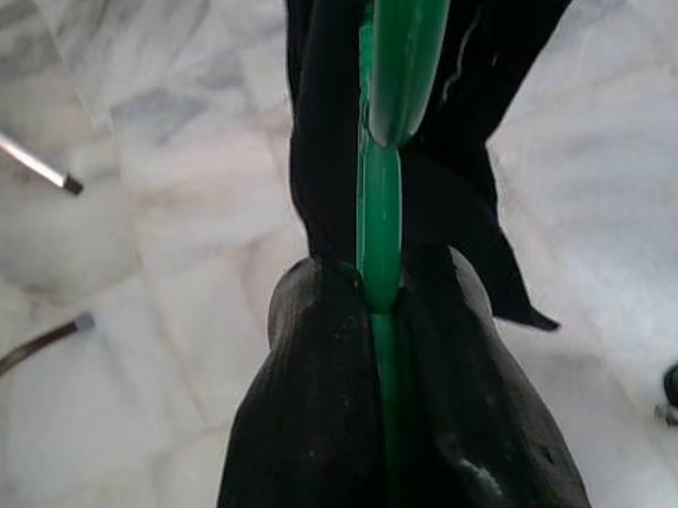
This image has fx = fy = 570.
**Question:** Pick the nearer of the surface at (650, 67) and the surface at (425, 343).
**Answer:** The surface at (425, 343)

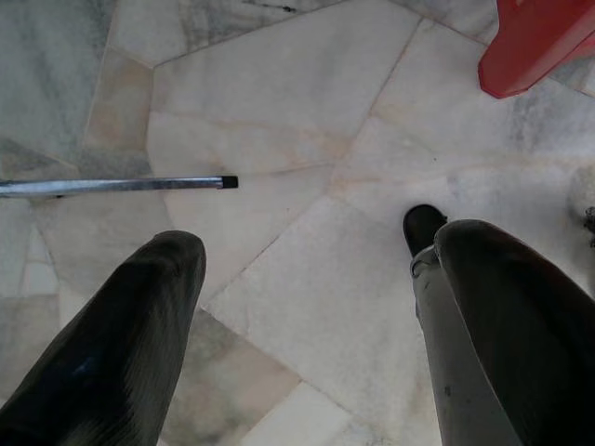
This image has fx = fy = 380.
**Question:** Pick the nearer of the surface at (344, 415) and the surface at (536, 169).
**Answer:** The surface at (536, 169)

